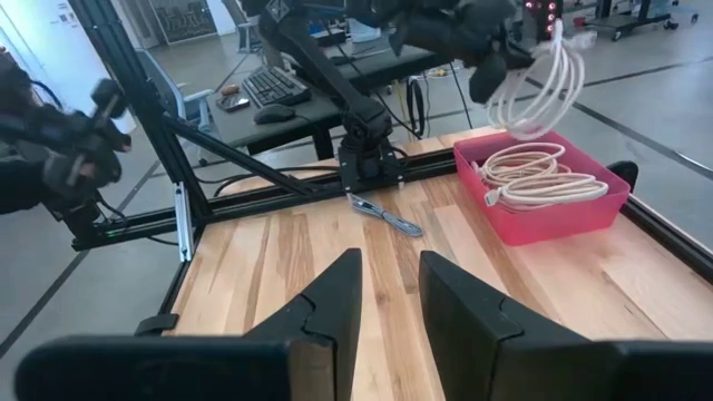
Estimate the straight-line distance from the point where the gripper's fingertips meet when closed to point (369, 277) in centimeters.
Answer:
45.2

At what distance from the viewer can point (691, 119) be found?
8.032 feet

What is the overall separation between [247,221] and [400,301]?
38.9cm

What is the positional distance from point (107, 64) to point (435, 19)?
0.516 m

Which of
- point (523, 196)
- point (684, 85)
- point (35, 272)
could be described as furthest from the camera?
point (684, 85)

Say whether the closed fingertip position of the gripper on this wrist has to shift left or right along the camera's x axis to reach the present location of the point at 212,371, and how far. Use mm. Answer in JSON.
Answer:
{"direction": "left", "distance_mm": 25}

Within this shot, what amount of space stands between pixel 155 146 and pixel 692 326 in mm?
815

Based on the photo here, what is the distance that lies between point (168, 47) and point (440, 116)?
168.50 inches

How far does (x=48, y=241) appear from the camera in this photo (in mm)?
2682

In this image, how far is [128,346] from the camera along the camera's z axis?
0.035m

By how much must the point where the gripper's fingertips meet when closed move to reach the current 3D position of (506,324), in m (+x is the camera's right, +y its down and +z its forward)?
(0.016, 0.003, -0.046)

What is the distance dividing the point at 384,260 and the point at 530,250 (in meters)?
0.219

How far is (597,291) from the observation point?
0.457 metres

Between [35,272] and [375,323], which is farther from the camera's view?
[35,272]

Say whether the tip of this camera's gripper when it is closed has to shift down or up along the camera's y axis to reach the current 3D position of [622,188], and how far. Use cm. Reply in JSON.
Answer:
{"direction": "up", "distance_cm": 3.7}

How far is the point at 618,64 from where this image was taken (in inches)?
138.96

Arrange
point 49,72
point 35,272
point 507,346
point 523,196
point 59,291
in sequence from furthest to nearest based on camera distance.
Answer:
1. point 49,72
2. point 35,272
3. point 59,291
4. point 523,196
5. point 507,346

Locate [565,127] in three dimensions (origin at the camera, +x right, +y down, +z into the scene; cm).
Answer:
(155.6, -55.4, 269.7)

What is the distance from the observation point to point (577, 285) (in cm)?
47.1

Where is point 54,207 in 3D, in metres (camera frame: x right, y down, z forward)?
(-0.563, 0.011, 0.666)

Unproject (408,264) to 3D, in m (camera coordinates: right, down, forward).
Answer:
(0.078, 0.097, 0.561)

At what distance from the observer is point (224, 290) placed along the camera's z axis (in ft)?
1.935

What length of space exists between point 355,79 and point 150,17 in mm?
5121

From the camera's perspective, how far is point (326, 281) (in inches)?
3.22

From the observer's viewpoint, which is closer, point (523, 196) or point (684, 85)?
point (523, 196)

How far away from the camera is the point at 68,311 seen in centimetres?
203.0

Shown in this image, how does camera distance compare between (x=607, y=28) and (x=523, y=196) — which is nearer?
(x=523, y=196)
